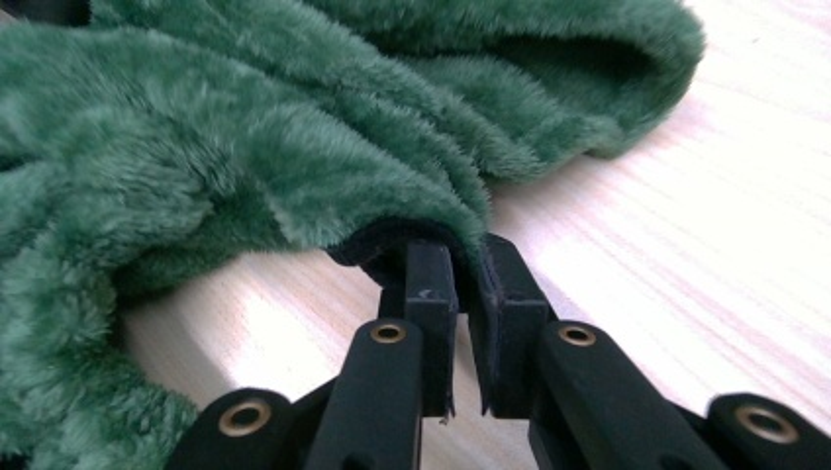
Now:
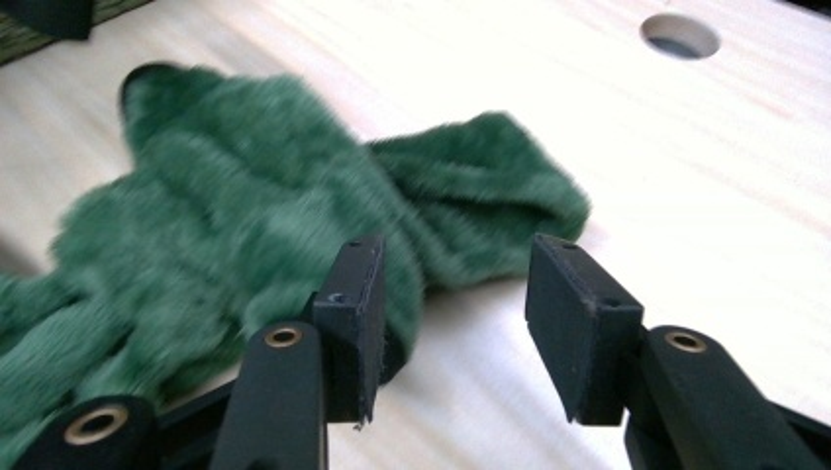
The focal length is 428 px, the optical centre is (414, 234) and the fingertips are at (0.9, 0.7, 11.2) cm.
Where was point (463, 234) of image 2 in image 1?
[526, 101]
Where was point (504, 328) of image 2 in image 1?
[581, 221]
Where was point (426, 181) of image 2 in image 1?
[467, 11]
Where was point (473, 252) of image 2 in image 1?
[543, 130]
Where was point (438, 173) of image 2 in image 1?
[483, 1]
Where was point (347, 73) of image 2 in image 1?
out of view
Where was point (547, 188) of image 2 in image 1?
[644, 13]
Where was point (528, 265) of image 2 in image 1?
[615, 138]
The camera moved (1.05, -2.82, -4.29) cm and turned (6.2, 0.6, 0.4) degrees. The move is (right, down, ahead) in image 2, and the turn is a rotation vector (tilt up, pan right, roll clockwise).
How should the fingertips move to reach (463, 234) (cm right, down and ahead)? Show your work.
In image 1: (526, 101)
Lens distortion: small
With the camera's turn undone = (526, 101) rotated by (-6.2, -0.6, -0.4) degrees = (518, 150)
Shift in y = 150 - 234 = -84 px
Pixels from centre = 150 - 234 = -84 px
Depth = (focal length * move down - pixels from centre * move ahead) / shift = (428 * (-2.82) - (-84) * (-4.29)) / (-84) = (-1206.96 - 360.36) / (-84) = -1567.32 / (-84) = 18.7 cm
Right of the camera = (x - centre x) * depth / focal length = (463 - 414) * 18.7 / 428 = 2.1 cm
Down from the camera = (y - centre y) * depth / focal length = (234 - 234) * 18.7 / 428 = 0.0 cm
From the fingertips = (right, down, depth) - fingertips = (2.1, 0.0, 18.7) - (0.9, 0.7, 11.2) = (1.2, -0.7, 7.5) cm
If I closed now, would that point be between the fingertips? no
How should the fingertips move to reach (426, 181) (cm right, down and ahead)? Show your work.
In image 1: (467, 11)
Lens distortion: small
With the camera's turn undone = (467, 11) rotated by (-6.2, -0.6, -0.4) degrees = (459, 67)
Shift in y = 67 - 181 = -114 px
Pixels from centre = 67 - 234 = -167 px
Depth = (focal length * move down - pixels from centre * move ahead) / shift = (428 * (-2.82) - (-167) * (-4.29)) / (-114) = (-1206.96 - 716.43) / (-114) = -1923.39 / (-114) = 16.9 cm
Right of the camera = (x - centre x) * depth / focal length = (426 - 414) * 16.9 / 428 = 0.5 cm
Down from the camera = (y - centre y) * depth / focal length = (181 - 234) * 16.9 / 428 = -2.1 cm
From the fingertips = (right, down, depth) - fingertips = (0.5, -2.1, 16.9) - (0.9, 0.7, 11.2) = (-0.4, -2.8, 5.7) cm
If I closed now, would that point be between the fingertips? no
